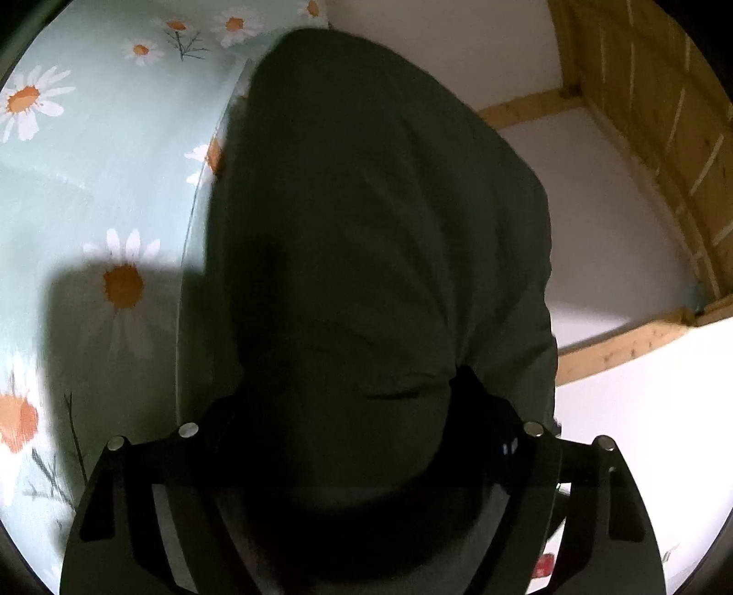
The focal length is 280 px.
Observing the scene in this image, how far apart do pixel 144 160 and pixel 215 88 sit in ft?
0.30

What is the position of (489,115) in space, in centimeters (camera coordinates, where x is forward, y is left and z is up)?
(105.8, -63.2, 93.9)

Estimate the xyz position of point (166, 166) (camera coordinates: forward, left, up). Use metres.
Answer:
(0.092, 0.087, 0.062)

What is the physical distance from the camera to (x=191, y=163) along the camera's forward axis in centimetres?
10.6

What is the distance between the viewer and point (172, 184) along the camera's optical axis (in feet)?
0.31

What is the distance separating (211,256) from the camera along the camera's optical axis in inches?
4.31

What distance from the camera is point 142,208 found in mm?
81

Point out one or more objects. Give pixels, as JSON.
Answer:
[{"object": "white wall", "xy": [596, 229]}, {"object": "daisy-print bed sheet", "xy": [92, 183]}, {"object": "large dark garment", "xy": [367, 220]}]

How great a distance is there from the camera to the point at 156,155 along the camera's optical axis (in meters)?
0.09

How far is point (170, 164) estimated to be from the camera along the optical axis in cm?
9.4

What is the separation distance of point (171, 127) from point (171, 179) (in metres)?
0.04

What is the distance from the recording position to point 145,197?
8.2 cm

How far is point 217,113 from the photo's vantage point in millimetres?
125
